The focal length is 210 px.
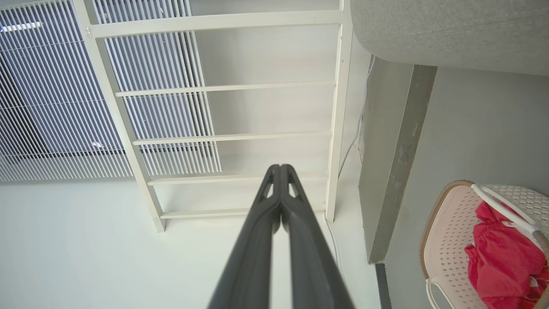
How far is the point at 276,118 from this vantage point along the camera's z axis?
1.08 meters

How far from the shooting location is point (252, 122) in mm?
1093

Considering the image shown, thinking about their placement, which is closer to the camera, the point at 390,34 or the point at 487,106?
the point at 390,34

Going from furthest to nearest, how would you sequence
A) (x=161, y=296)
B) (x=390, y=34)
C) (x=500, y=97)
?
(x=161, y=296)
(x=500, y=97)
(x=390, y=34)

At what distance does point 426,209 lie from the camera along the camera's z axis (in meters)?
0.68

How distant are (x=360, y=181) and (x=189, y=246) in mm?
908

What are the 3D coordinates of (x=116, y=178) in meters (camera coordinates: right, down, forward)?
(-0.894, 0.142, 1.152)

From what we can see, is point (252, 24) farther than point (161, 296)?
No

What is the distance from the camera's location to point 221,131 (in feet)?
3.62

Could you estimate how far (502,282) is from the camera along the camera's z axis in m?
0.34

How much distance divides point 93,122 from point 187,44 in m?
0.67

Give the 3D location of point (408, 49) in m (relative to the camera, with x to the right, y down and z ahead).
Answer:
(0.181, -0.142, 0.283)

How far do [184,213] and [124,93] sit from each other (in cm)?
60.0

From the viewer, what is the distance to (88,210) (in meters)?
1.09

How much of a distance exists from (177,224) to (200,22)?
91.5 centimetres

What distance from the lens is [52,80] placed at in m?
0.89

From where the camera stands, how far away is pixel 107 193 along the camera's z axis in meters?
1.13
